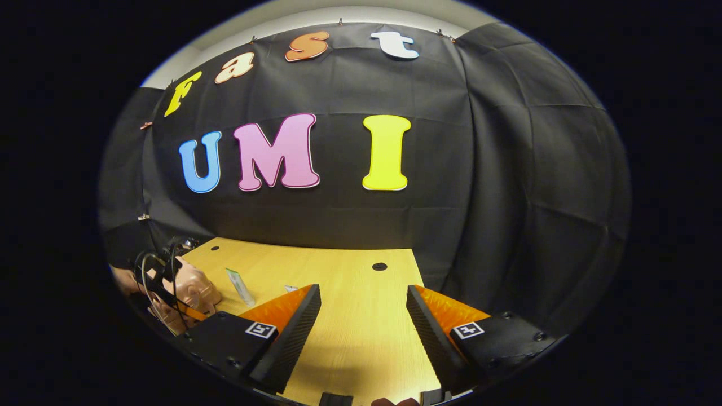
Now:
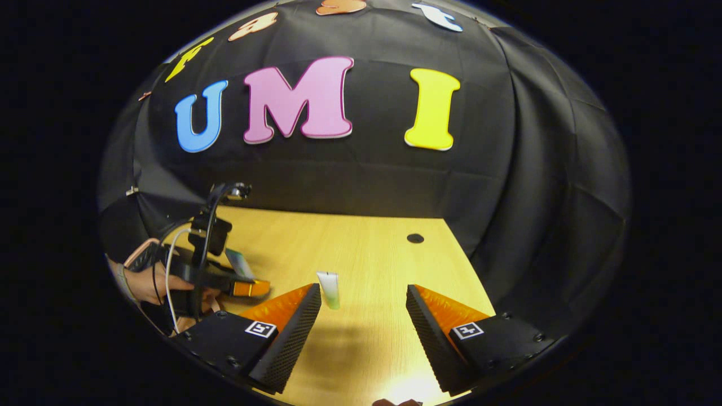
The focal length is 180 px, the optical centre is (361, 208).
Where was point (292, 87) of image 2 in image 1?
[271, 143]
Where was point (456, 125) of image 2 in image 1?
[410, 164]
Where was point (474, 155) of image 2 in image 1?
[431, 189]
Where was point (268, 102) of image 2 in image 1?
[254, 156]
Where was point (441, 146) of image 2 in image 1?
[396, 187]
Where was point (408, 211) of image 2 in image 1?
[376, 243]
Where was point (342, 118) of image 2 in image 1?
[311, 171]
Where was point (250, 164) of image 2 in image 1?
[245, 207]
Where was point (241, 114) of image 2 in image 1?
[235, 165]
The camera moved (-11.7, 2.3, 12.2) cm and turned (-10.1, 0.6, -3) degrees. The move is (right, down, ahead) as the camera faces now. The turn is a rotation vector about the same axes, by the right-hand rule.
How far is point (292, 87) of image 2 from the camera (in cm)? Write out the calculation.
Match in image 1: (271, 143)
Lens distortion: too large to triangulate
Depth ~ 37.3 cm
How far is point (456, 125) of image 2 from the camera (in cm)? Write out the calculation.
Match in image 1: (410, 164)
Lens distortion: too large to triangulate
Depth ~ 44.1 cm
